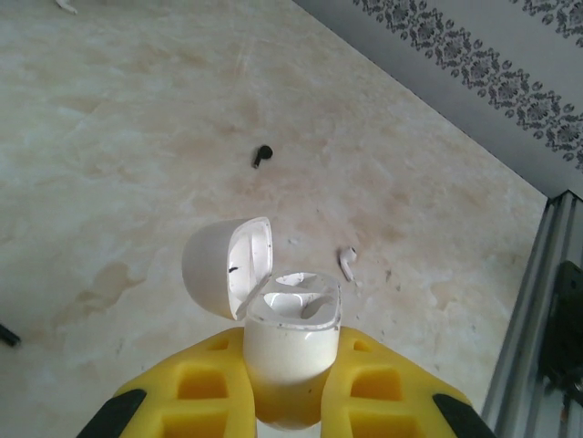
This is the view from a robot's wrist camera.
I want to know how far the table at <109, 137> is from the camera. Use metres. About 0.334 m
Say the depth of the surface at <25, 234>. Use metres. About 0.254 m
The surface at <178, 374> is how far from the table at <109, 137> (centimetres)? About 32.1 cm
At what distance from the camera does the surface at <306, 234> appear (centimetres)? About 34.9 cm
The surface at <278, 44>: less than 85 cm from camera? Yes
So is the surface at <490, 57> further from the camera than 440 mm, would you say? Yes
